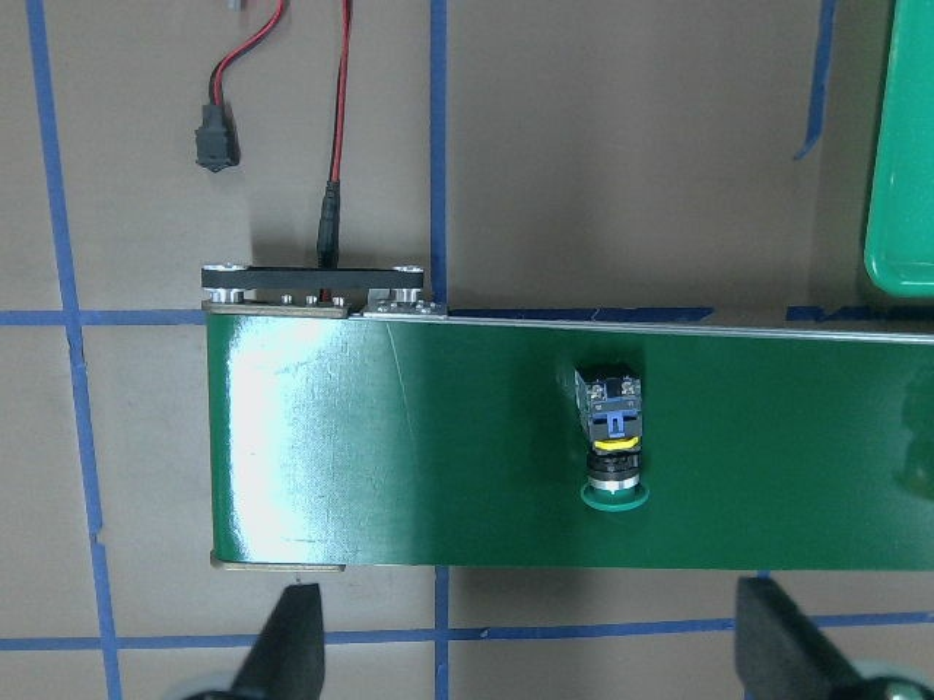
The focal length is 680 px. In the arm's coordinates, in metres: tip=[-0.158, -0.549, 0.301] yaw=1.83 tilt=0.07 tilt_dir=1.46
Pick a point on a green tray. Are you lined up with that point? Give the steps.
Green tray: at (899, 239)
Spot straight below the gripper: (468, 397)
Gap right in the image ≈ 0.296 m
Gap up in the image ≈ 0.086 m
Image right, in the arm's axes = (cos(yaw), sin(yaw)) = (cos(1.83), sin(1.83)) = (-0.256, 0.967)
Image up, in the arm's axes = (-sin(yaw), cos(yaw)) = (-0.967, -0.256)
Move = gap right · image right + gap up · image up = 0.296 · (-0.256, 0.967) + 0.086 · (-0.967, -0.256) = (-0.159, 0.264) m
Goal = tip + move = (-0.158, -0.549) + (-0.159, 0.264) = (-0.317, -0.285) m
Length of the move = √((-0.159)² + 0.264²) = 0.308 m
Lined up (within 0.02 m)? 0.308 ≥ 0.02, so no
